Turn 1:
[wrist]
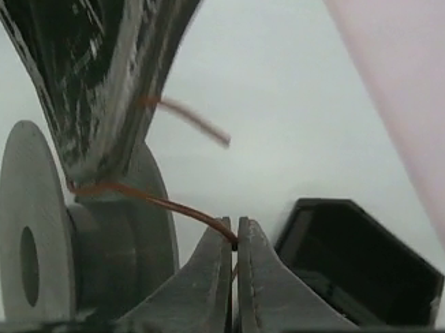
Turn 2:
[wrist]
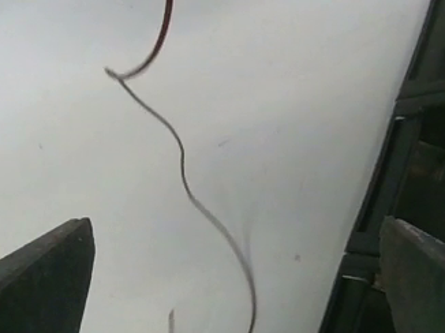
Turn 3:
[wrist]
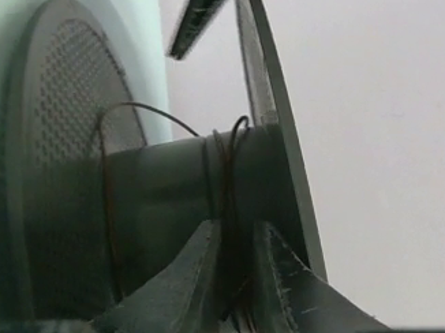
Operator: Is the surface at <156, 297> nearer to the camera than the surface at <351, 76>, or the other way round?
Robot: The surface at <156, 297> sits closer.
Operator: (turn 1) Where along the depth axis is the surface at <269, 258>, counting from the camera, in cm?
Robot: 10.9 cm from the camera.
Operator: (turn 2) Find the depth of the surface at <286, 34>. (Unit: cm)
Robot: The camera is 44.9 cm from the surface at <286, 34>.
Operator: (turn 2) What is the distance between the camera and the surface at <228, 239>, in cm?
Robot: 39.2 cm.
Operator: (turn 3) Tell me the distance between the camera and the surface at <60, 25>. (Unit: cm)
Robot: It's 19.6 cm away.
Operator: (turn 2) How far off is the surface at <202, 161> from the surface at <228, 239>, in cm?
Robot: About 6.4 cm, straight-line.
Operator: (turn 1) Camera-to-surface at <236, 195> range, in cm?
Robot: That's 62.1 cm.
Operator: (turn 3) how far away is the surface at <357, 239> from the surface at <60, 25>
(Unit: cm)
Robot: approx 24.8 cm
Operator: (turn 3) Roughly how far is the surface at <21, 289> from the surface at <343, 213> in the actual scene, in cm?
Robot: Estimated: 26.6 cm.
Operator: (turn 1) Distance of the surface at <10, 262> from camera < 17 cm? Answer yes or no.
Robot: no
